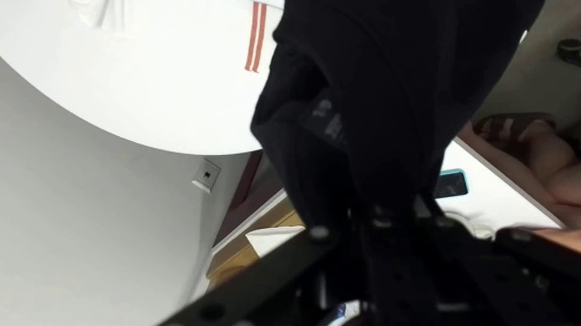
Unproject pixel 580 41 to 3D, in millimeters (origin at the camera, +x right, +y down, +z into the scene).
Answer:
(958, -401, 1432)

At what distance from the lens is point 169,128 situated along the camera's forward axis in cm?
100.4

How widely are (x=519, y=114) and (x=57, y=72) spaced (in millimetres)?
1472

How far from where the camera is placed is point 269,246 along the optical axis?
1.043 metres

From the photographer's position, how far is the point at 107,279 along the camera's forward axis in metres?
1.090

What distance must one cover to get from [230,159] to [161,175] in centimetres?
27.0

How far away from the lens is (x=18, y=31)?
3.027 feet

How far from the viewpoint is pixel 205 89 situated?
908 mm

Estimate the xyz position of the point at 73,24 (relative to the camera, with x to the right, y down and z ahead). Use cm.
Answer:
(-42.6, -27.3, 88.0)

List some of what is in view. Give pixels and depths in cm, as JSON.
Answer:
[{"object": "cloth", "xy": [189, 14], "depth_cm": 80.6}]

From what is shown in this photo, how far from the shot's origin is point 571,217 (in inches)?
39.74

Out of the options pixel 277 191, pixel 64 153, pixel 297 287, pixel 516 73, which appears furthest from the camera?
pixel 516 73

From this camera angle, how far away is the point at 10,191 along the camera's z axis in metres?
1.084

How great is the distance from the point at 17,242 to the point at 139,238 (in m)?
0.276

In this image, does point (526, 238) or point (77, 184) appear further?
point (77, 184)

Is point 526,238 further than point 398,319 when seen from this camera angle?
Yes

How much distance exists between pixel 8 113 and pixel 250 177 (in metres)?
0.699

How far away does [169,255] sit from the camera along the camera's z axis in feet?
4.001
